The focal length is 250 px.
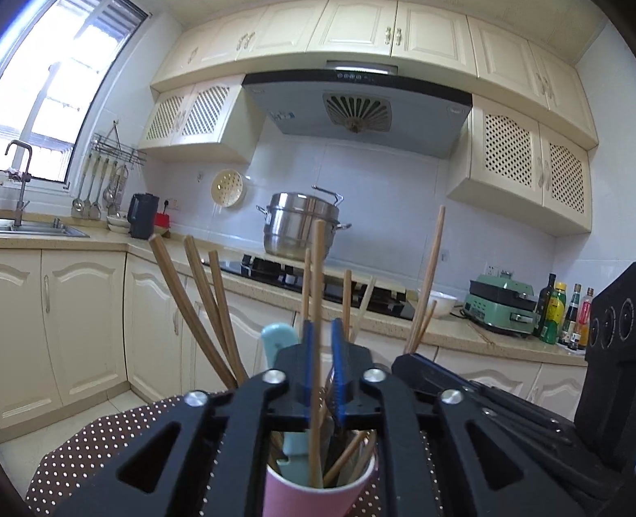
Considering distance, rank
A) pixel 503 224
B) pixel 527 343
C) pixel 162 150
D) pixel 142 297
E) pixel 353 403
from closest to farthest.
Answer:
1. pixel 353 403
2. pixel 527 343
3. pixel 142 297
4. pixel 503 224
5. pixel 162 150

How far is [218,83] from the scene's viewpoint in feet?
3.527

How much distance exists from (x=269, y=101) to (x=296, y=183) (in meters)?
0.449

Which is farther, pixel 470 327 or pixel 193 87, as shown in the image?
pixel 193 87

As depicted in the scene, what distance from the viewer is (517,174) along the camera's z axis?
0.762 metres

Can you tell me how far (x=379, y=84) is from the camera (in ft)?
2.393

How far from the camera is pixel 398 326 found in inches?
24.09

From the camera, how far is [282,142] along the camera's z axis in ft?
4.205

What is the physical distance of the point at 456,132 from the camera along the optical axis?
844 millimetres

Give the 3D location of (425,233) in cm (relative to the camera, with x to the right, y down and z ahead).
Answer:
(50.7, -11.9, 111.3)

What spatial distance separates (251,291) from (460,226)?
99.0cm

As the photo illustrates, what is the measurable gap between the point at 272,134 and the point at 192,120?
0.476m

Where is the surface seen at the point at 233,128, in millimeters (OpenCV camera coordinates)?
(-428, -659, 1100)

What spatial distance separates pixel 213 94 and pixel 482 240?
160.6 cm

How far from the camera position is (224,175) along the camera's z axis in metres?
1.304

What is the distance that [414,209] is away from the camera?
1127mm

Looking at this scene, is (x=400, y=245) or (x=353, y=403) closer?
(x=353, y=403)

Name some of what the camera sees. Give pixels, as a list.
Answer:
- light-blue handle [279,346]
- pale chopstick [316,318]
- pink cup [314,499]
